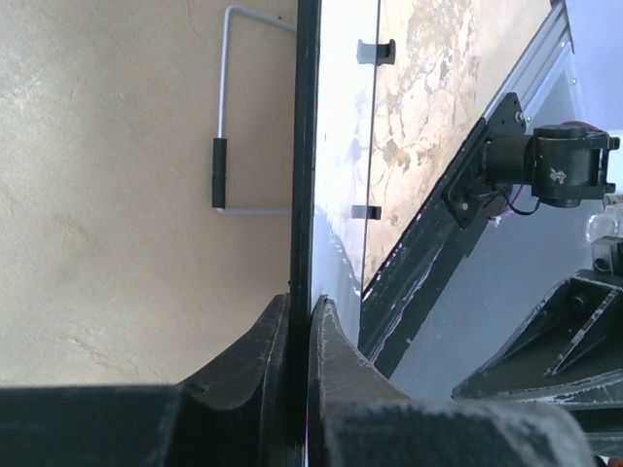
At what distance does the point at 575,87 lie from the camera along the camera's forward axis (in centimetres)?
70.1

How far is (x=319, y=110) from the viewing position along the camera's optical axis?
0.357 feet

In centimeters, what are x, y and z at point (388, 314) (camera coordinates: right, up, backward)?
(9.0, -9.5, -48.3)

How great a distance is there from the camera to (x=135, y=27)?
27.4cm

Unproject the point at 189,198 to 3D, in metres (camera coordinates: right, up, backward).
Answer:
(-0.091, 0.026, -0.315)

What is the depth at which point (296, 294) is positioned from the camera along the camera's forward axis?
115 mm

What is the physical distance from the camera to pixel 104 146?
27.4 centimetres

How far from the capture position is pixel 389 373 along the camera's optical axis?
0.50 metres

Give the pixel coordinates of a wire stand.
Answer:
[222,146]

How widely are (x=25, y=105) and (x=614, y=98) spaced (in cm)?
84.1

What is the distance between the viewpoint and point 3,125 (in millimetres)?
240

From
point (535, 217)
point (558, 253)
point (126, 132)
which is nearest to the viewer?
point (126, 132)

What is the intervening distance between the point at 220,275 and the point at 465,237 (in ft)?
1.18

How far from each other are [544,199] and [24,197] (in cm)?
49.4

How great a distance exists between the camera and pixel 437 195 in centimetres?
50.6

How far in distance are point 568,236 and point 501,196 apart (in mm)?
313

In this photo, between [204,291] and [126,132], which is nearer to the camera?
[126,132]

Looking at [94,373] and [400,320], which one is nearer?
[94,373]
